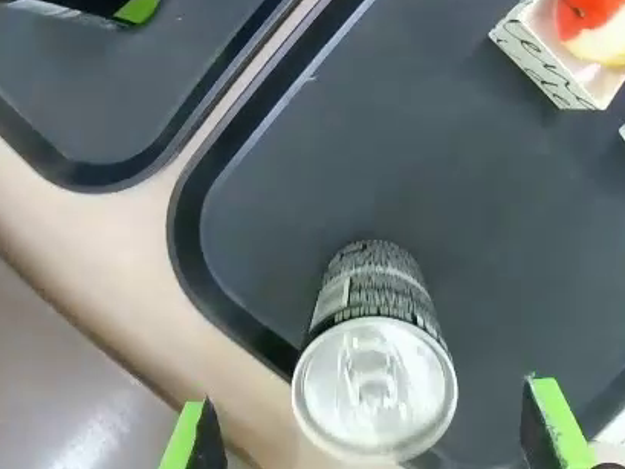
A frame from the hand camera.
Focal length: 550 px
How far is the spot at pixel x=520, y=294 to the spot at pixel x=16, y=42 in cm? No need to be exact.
It's about 30 centimeters.
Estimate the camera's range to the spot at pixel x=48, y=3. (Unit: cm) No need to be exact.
The spot at pixel x=48, y=3 sits about 18 centimeters away.
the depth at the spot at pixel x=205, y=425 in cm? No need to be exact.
That's 13 centimeters.
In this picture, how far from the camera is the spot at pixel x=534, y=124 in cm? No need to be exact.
Looks like 25 centimeters.
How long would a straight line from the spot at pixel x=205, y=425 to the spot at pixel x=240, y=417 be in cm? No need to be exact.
I'd say 19 centimeters.
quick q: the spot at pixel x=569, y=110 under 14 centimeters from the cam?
No.
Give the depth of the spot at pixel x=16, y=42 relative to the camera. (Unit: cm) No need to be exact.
I'd estimate 26 centimeters.
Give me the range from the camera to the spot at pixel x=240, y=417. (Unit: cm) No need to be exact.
About 31 centimeters from the camera.
